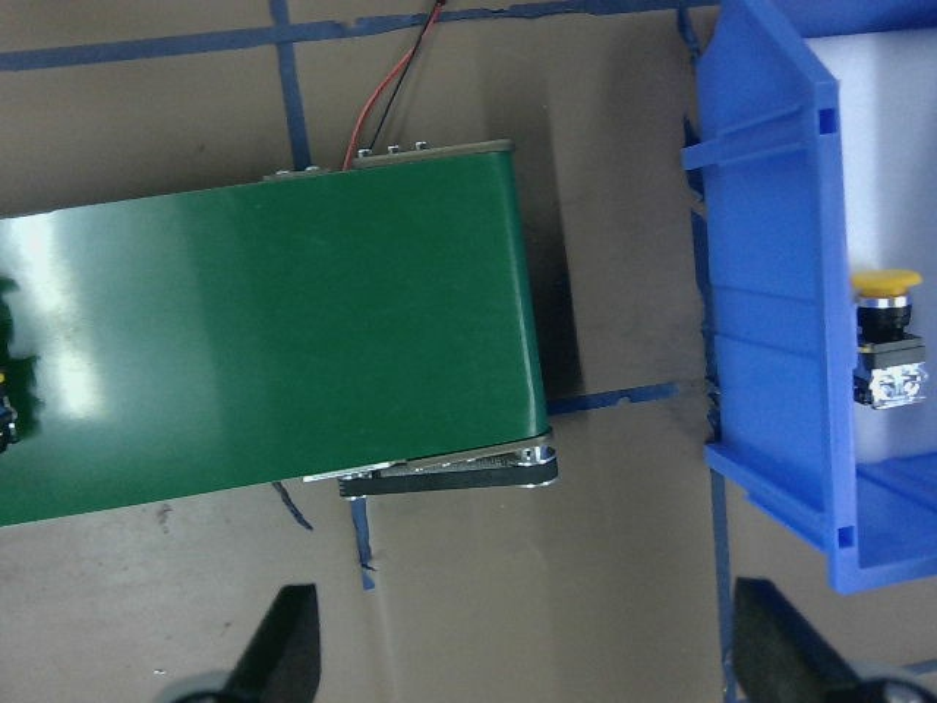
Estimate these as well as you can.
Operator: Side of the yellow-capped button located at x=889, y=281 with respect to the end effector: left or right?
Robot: right
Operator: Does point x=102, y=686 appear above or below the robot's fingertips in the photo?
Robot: below
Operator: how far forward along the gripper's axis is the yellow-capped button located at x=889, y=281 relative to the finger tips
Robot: 246 mm
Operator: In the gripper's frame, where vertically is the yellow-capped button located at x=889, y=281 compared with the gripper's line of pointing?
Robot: 72 mm up
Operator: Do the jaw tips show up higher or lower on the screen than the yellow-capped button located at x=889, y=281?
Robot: lower
